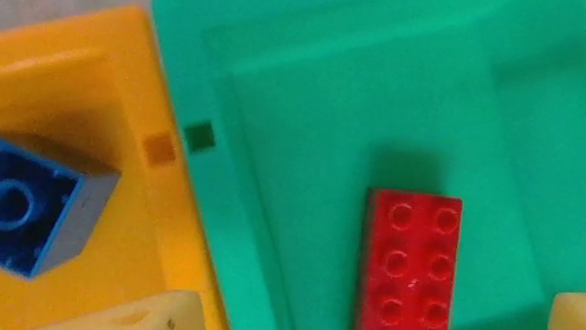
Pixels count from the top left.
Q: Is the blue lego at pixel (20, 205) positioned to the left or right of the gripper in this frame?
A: left
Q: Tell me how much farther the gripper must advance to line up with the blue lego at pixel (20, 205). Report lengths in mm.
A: 55
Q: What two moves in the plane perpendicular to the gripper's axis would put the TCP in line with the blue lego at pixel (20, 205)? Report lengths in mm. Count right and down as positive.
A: [-106, 29]
